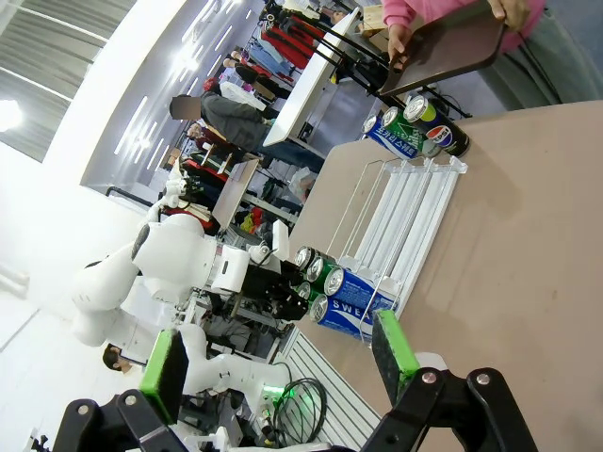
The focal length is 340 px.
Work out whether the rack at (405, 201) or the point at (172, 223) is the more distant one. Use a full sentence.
Of the rack at (405, 201) and the point at (172, 223), the camera is farther from the rack at (405, 201).
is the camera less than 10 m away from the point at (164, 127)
yes
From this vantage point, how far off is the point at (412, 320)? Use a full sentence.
From where the picture was taken, the point at (412, 320) is about 0.56 m away.
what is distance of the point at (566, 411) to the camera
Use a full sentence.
The distance between the camera and the point at (566, 411) comes out to 0.26 m.
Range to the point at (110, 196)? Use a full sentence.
From the viewpoint of this photo, the point at (110, 196) is 4.42 m away.
